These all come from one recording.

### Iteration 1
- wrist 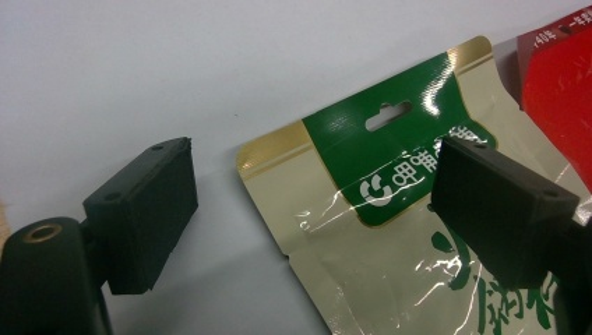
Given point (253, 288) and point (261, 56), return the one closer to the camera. Point (253, 288)

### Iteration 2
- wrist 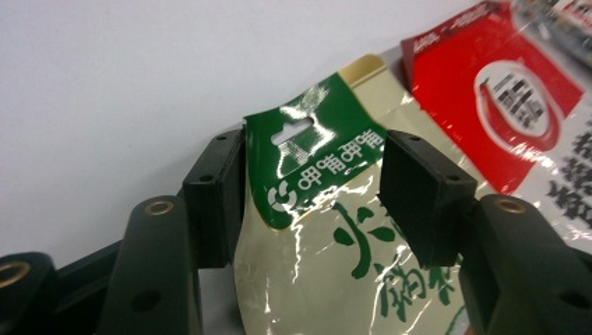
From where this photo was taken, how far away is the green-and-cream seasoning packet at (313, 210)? Roughly 12.0 cm
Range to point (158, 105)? Roughly 12.7 cm
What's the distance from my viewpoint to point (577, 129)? Roughly 19.4 cm
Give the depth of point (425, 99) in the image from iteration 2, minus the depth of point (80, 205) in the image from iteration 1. 7.2 cm
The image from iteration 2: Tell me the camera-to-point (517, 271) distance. Roughly 5.5 cm
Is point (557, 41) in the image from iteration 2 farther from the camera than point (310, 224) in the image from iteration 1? Yes
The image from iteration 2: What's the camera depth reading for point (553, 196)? Roughly 15.7 cm
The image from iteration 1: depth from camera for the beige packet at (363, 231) Roughly 10.6 cm
